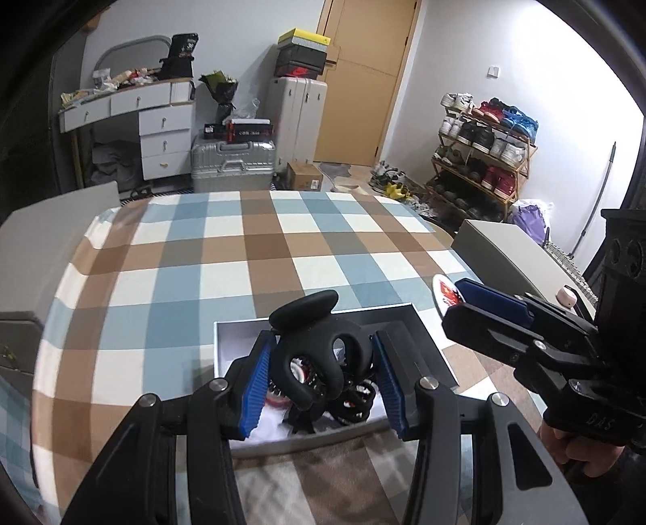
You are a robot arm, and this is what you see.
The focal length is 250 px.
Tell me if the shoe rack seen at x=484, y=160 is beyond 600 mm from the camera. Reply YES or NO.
YES
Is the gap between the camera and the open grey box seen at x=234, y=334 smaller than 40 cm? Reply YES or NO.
YES
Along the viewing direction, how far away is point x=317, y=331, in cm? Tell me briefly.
Point x=317, y=331 lies at roughly 10.1 cm from the camera.
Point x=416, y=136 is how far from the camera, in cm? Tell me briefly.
Point x=416, y=136 appears at a camera distance of 188.6 cm.
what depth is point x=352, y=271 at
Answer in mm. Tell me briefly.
Point x=352, y=271 sits 353 mm from the camera.
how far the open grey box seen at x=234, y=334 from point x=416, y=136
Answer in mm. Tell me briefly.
The estimated distance from point x=416, y=136 to the open grey box seen at x=234, y=334 is 2332 mm.
